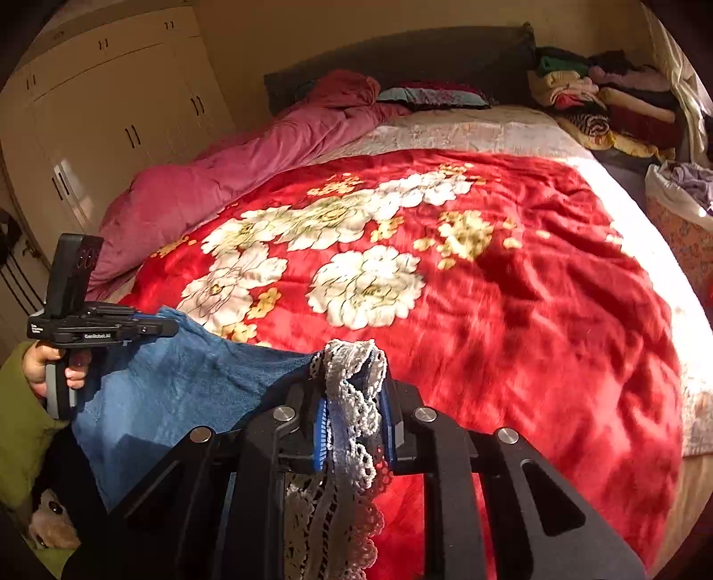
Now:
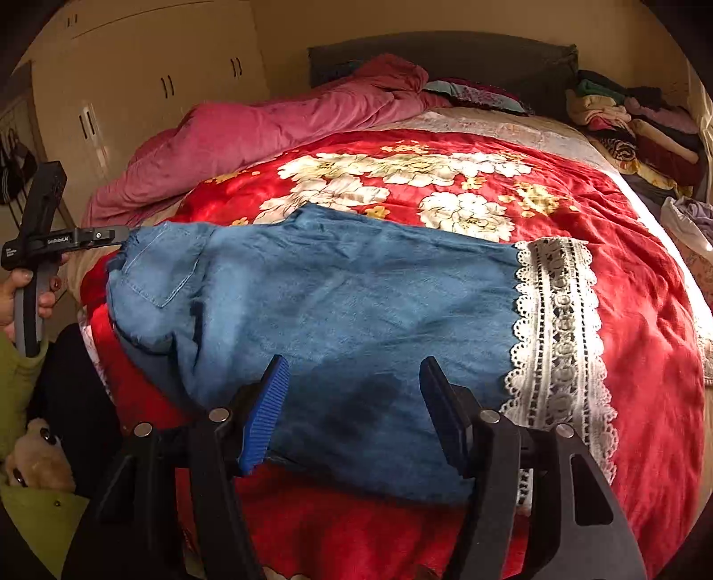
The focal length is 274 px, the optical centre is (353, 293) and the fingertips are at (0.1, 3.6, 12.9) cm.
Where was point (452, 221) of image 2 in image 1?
[343, 298]
